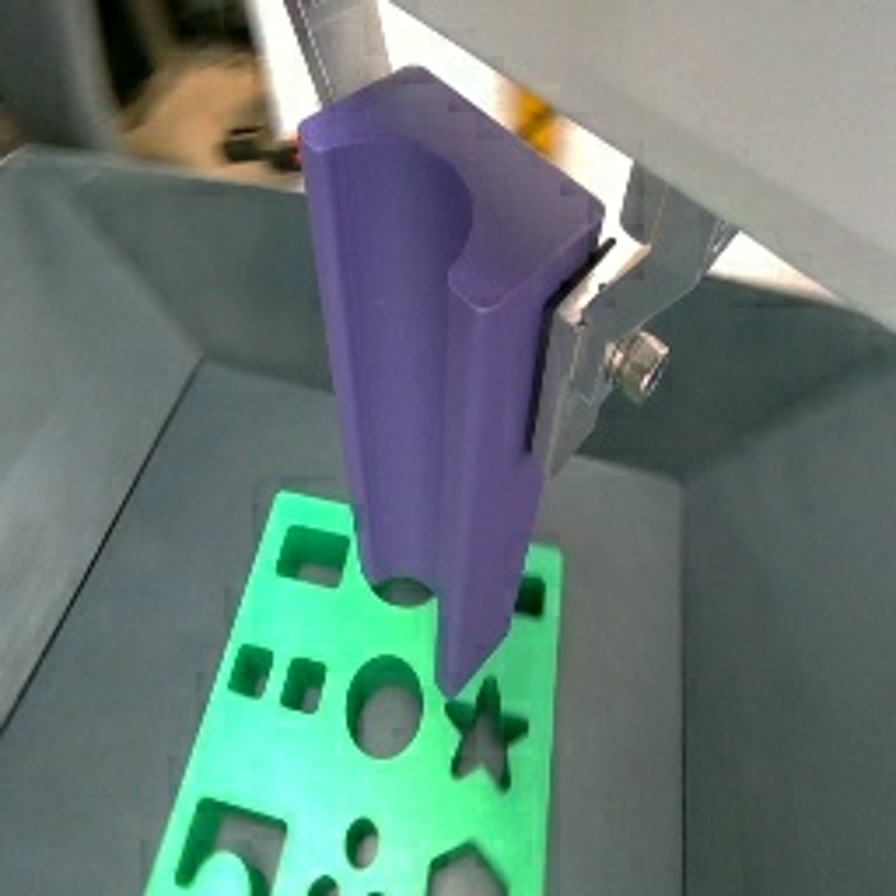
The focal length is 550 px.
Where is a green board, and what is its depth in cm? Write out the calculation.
Position in the image: (327, 757)
Opposite edges: (212, 694), (551, 713)
Size in pixels = sqrt((551 - 212)^2 + (713 - 694)^2) = 340 px
Real size ≈ 23.0 cm
Distance from the camera = focal length * real size / size in pixels = 550 * 23.0 / 340 = 37.2 cm
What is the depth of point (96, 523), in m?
0.48
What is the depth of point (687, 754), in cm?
38.6
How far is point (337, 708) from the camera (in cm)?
36.5
